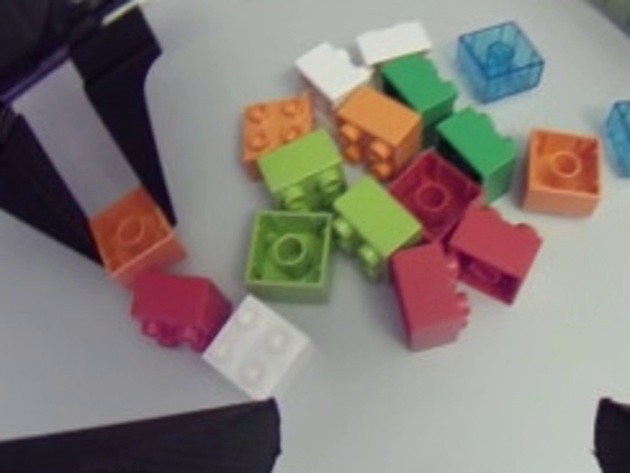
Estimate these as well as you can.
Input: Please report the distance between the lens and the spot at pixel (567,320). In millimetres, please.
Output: Roughly 223 millimetres.
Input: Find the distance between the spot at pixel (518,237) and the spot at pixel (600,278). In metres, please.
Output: About 0.052 metres, straight-line.
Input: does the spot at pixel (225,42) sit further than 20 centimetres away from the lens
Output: Yes
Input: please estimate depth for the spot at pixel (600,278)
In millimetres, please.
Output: It's 228 millimetres away.
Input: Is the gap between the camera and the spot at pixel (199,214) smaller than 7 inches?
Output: No
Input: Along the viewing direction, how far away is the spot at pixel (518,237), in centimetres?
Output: Its depth is about 21.0 centimetres.
